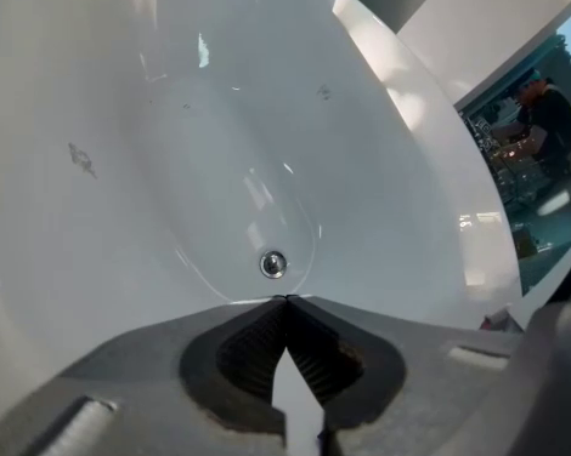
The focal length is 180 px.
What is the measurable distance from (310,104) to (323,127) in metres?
0.075

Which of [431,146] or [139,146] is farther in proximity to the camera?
[139,146]

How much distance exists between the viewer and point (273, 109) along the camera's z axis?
1.495 feet

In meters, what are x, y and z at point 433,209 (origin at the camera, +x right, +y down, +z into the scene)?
(0.300, -0.033, 0.312)

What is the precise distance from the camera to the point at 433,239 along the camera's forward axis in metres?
0.322

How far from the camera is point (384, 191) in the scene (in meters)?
0.377

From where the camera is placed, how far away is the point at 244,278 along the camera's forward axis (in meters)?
0.434

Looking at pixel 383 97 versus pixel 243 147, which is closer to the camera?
pixel 383 97

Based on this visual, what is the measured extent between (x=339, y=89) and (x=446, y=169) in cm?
30.1

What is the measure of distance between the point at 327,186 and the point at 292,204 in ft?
0.342

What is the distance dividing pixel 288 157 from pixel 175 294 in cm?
44.5

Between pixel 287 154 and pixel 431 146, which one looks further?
pixel 287 154

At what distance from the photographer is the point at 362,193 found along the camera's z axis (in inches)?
16.13

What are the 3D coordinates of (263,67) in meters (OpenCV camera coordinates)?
(-0.068, -0.471, 0.420)

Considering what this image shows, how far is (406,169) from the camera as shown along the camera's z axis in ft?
1.091

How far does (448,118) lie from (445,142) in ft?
0.153

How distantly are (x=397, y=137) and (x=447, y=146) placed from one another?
10.3 centimetres

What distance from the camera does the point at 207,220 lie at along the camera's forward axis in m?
0.433

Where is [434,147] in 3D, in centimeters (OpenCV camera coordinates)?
(28.9, -15.1, 27.5)

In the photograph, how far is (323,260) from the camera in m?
0.467

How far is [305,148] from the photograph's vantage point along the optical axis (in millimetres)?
456
